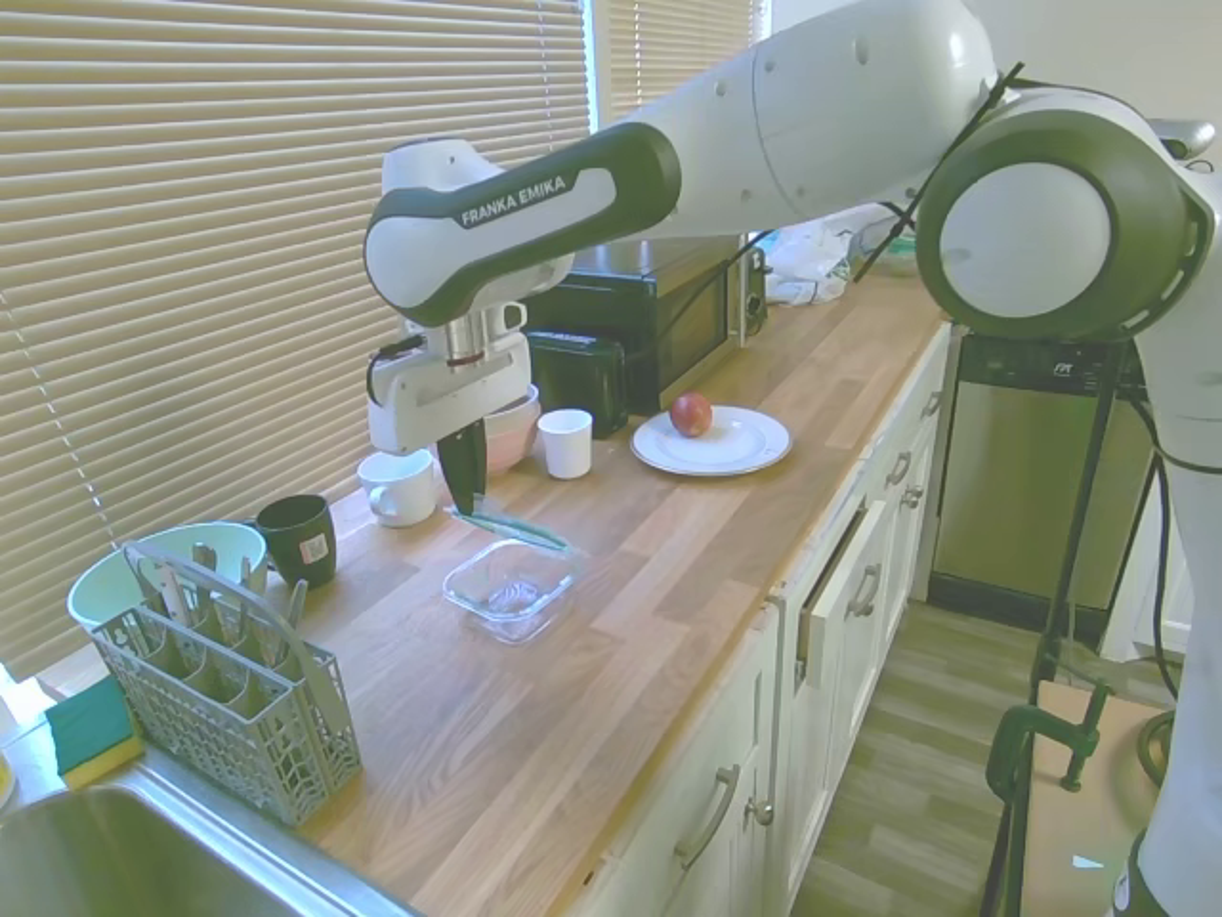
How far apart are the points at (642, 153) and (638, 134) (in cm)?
1.1
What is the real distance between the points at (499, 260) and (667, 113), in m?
0.141
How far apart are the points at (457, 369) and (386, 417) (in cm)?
9.0
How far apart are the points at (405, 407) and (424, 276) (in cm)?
16.3
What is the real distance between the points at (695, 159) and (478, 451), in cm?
40.5
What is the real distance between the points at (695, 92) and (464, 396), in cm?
36.9
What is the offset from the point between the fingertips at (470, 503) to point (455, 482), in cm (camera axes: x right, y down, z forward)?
-1.2, -2.3, -2.1
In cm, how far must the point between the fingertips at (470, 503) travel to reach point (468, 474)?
4.2
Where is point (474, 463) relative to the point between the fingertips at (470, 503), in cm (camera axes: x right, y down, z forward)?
0.8, -4.2, -2.2
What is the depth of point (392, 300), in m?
0.550
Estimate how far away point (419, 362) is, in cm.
66.3
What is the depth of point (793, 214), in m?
0.466
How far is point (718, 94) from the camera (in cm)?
43.7
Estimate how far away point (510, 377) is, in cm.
77.4
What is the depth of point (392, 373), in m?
0.643
